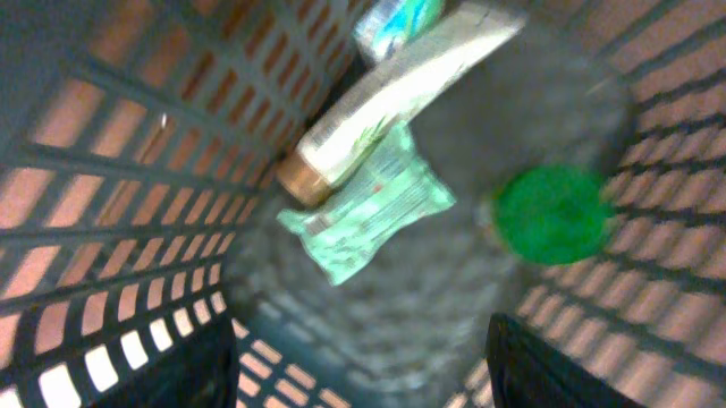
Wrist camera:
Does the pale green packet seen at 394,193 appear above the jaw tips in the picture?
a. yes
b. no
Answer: a.
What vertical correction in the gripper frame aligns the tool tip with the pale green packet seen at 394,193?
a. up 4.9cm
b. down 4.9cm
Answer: b.
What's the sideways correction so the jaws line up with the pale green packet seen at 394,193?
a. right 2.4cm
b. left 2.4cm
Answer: a.
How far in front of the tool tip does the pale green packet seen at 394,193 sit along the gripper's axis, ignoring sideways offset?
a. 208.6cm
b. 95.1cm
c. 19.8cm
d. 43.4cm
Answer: c.
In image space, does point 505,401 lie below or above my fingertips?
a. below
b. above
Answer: a.
